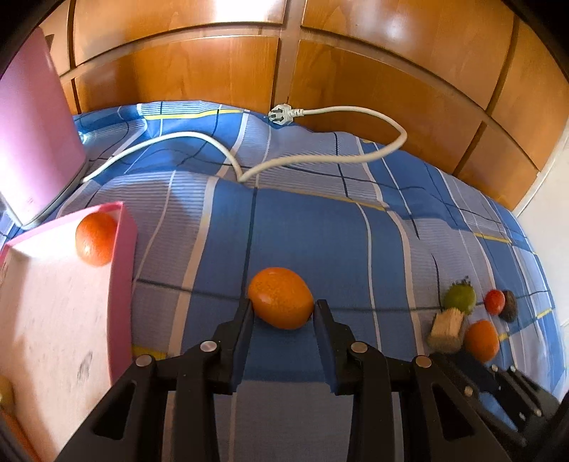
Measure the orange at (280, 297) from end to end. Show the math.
Real span: about 3.7 cm
Endpoints: (252, 278), (309, 316)
Span in the image = sqrt((309 - 252)^2 + (316 - 278)^2) = 69 px
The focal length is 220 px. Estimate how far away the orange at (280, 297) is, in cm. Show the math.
Distance from the camera = focal length * real span / span in the image = 220 * 3.7 / 69 = 11.8 cm
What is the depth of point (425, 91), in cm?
22.1
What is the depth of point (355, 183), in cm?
22.8
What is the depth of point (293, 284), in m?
0.114
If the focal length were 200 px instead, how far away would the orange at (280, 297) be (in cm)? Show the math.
Distance from the camera = focal length * real span / span in the image = 200 * 3.7 / 69 = 10.7 cm
